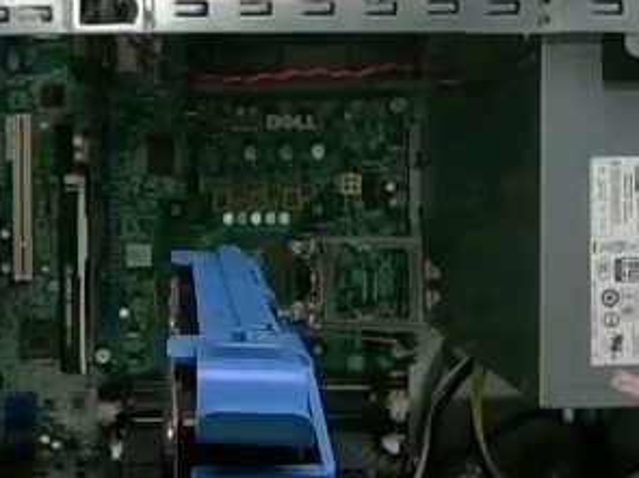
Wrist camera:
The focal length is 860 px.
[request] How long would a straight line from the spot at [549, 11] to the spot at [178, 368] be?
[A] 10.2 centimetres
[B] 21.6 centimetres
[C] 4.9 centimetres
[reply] B
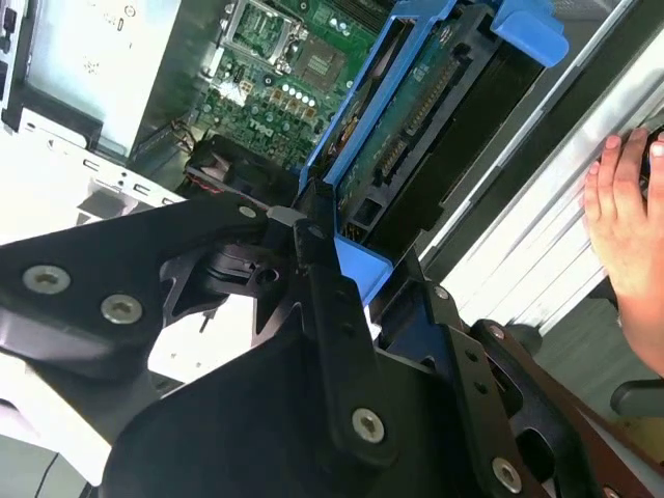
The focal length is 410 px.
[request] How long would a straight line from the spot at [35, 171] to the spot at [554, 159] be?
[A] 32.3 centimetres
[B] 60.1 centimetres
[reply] B
